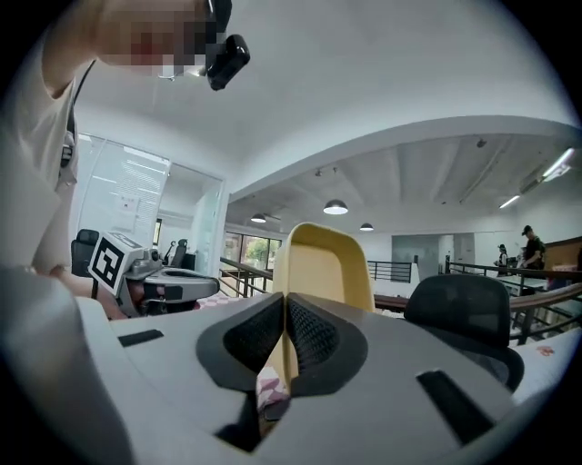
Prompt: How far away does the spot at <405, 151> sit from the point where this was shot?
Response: Estimated at 2.36m.

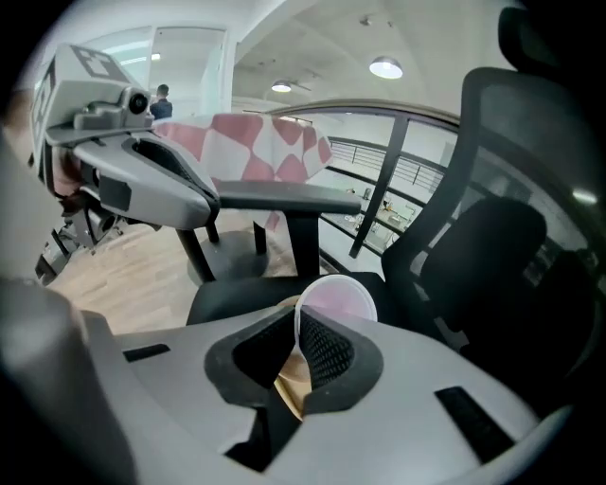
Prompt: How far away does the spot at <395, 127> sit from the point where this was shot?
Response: Estimated at 0.49m.

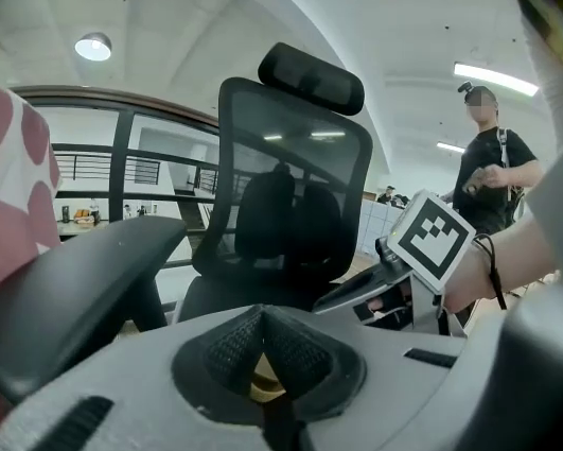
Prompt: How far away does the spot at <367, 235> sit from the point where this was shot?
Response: Estimated at 0.70m.

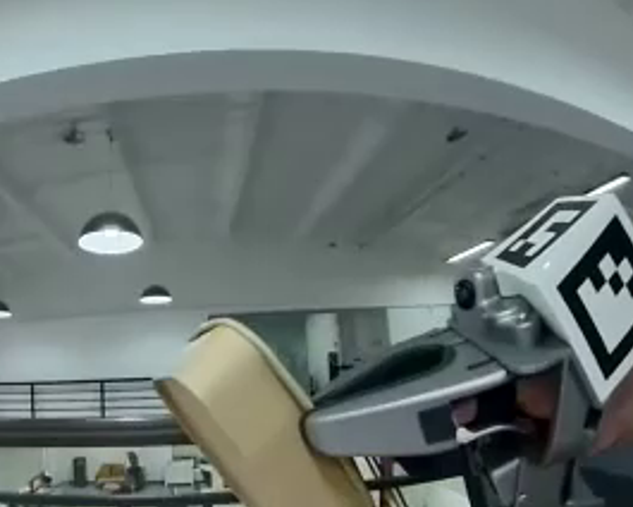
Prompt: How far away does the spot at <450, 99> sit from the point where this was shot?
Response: Estimated at 1.63m.

